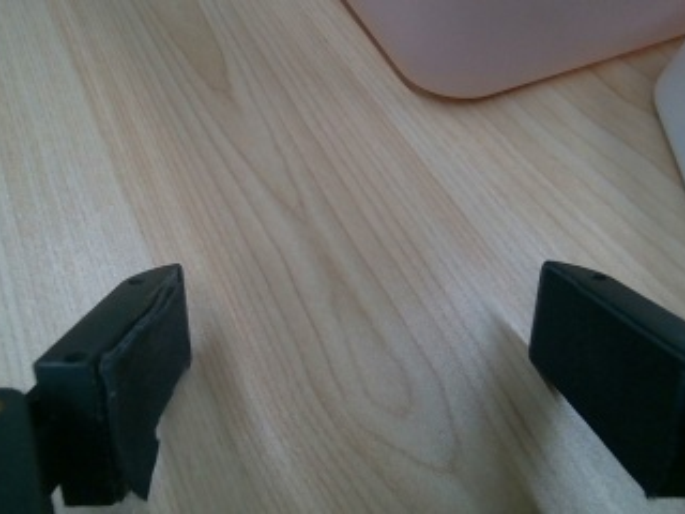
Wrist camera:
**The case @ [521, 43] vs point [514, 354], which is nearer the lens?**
point [514, 354]

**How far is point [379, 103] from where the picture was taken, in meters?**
0.140 meters

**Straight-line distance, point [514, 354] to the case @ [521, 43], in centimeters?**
8.5 centimeters

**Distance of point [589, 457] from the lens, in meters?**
0.094 meters

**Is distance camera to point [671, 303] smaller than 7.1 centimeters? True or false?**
false

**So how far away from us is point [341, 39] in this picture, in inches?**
6.1 inches

